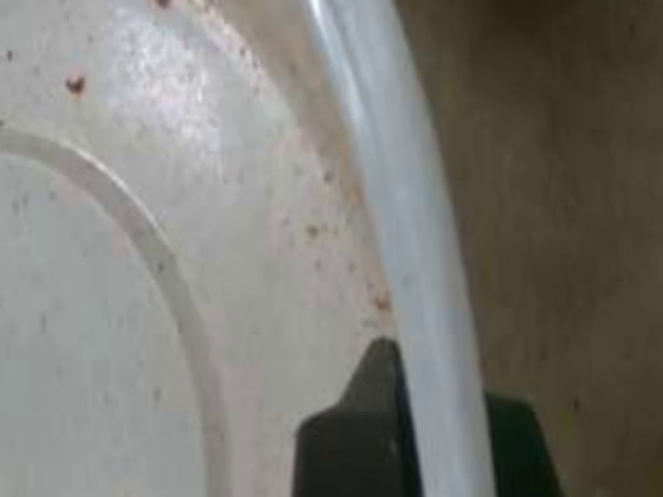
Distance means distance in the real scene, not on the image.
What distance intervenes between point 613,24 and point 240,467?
1.925 feet

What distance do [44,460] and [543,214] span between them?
56.6 centimetres

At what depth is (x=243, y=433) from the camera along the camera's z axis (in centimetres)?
18.8

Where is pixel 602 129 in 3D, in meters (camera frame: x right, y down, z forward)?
(0.234, -0.076, 0.680)

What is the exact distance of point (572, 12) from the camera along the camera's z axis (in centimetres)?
69.1

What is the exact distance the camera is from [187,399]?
0.627 ft

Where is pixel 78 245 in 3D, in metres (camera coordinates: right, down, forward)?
(-0.064, 0.000, 0.199)

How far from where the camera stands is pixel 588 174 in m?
0.68

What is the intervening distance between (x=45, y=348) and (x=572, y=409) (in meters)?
0.57

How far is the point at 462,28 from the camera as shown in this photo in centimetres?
72.3

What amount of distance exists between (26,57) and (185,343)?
0.224 ft

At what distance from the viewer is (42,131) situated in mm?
202

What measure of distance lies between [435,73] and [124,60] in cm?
56.9

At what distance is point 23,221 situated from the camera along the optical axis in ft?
0.66

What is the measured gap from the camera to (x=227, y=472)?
0.19 metres

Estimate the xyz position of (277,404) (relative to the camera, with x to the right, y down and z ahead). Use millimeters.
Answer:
(-13, 28, 186)

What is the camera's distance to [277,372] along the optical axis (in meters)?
0.19
